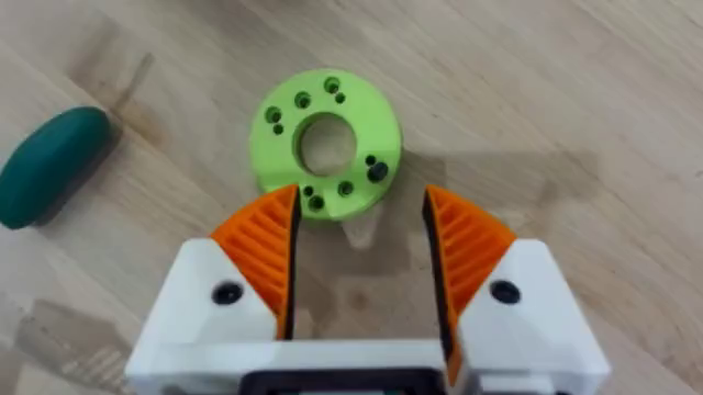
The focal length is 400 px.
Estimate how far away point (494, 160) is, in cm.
24.6
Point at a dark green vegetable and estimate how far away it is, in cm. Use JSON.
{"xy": [49, 165], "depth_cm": 22.8}
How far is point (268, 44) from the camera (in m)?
0.253
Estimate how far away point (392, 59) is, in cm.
24.9
